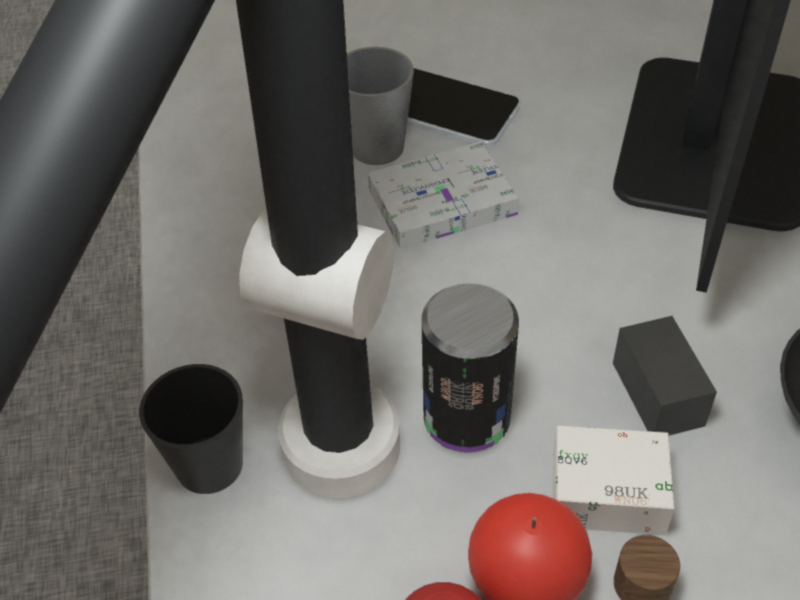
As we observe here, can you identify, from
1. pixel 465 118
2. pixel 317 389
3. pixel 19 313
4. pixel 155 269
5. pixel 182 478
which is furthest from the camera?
pixel 465 118

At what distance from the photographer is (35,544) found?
1.45 meters

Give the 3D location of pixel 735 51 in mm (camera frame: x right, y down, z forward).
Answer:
(289, -214, 905)

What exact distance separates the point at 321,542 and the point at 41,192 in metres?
0.43

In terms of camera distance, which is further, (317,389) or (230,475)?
(230,475)

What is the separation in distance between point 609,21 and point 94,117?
0.86m

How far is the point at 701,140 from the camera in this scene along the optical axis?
0.97 meters

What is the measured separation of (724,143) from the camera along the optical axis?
79.8 centimetres

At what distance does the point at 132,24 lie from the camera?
1.241 ft

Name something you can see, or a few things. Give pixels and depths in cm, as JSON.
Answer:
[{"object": "block", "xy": [663, 376], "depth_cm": 76.6}, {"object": "cup", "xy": [381, 110], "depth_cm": 93.4}]

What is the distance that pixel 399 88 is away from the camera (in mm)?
924

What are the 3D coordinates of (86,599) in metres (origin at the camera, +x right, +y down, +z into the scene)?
(-0.417, 0.399, 1.398)

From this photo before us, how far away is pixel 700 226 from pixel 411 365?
0.972 feet

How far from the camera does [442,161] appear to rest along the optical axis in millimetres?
960

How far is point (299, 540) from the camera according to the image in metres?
0.74

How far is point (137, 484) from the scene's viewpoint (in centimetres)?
151.2

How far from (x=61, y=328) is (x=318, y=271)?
1.22 metres

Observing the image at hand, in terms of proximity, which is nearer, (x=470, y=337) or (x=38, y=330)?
(x=38, y=330)
